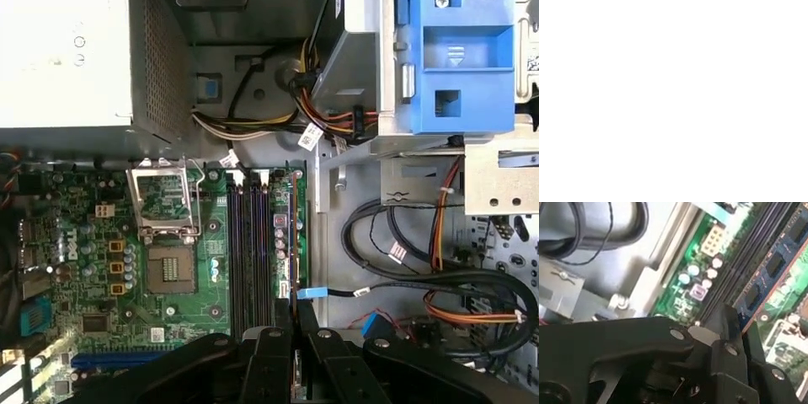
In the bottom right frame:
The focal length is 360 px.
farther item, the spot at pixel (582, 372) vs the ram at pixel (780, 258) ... The ram at pixel (780, 258).
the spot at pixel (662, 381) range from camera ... 11.0 cm.
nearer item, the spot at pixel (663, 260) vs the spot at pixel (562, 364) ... The spot at pixel (562, 364).
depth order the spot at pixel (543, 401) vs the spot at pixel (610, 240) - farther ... The spot at pixel (610, 240).
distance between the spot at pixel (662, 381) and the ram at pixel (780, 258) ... 8.6 cm.
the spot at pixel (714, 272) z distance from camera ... 26.5 cm.
